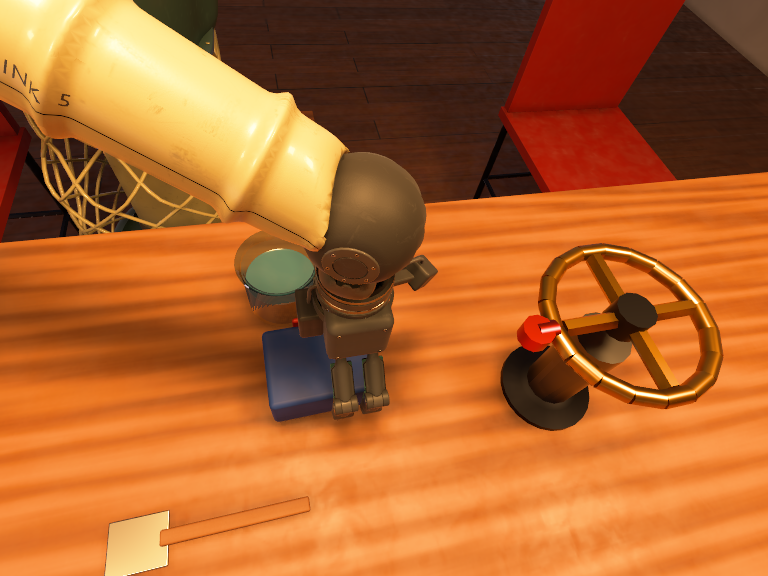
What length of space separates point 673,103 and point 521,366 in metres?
2.801

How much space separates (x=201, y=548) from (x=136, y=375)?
0.656 feet

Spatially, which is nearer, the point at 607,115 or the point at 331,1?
the point at 607,115

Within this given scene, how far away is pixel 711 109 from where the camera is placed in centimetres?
254.7

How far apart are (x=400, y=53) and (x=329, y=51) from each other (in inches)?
16.26

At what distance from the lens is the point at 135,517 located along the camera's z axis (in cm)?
41.0

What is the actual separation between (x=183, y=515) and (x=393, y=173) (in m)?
0.389

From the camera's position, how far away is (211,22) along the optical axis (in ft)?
2.783

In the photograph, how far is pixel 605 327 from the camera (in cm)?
37.2

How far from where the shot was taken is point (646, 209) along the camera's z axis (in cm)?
73.4

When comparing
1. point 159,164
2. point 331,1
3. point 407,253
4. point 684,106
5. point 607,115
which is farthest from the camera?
point 331,1

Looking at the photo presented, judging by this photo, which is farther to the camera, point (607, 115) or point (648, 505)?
point (607, 115)

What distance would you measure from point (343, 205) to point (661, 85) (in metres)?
3.186

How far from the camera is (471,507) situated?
45.1cm

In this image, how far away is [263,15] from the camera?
8.356ft

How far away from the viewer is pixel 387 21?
2.675 m

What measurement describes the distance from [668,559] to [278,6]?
3.113 m

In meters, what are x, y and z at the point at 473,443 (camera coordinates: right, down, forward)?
(0.102, 0.177, 0.487)

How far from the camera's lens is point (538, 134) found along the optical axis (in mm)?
1418

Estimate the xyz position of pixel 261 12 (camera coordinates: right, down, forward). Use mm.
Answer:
(-736, -1655, 2563)

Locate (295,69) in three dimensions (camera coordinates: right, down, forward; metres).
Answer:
(-0.475, -1.172, 2.289)

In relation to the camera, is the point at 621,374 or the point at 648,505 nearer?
the point at 648,505

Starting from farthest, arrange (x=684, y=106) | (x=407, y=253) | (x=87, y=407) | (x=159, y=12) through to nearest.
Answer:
(x=684, y=106) → (x=159, y=12) → (x=87, y=407) → (x=407, y=253)
